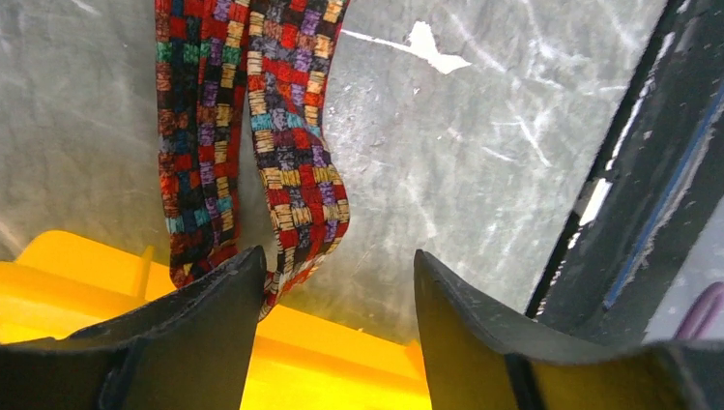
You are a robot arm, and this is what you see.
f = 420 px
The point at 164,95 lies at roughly 14.5 centimeters from the camera.
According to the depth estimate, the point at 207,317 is 9.0 centimeters from the camera.
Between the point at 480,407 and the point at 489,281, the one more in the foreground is the point at 480,407.
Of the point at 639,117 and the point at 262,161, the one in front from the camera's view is the point at 262,161.
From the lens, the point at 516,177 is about 22.9 centimeters away.
